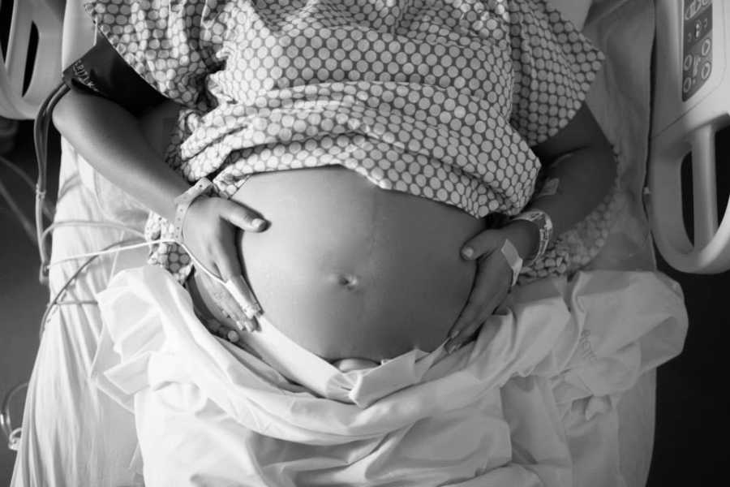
How far is the hospital wristband at (186, 203) located from the spot at (331, 72)?
A: 0.428 metres B: 0.198 metres
-> B: 0.198 metres
What's the camera's distance to the spot at (369, 299)?
A: 0.980 metres B: 2.004 metres
-> A: 0.980 metres
In this picture, how far from the camera is the spot at (140, 24)?
A: 1.035 metres B: 0.648 metres
-> A: 1.035 metres
Say how far the spot at (369, 299) is from the spot at (140, 24).
A: 0.747 metres B: 0.368 metres C: 1.515 metres
-> B: 0.368 metres
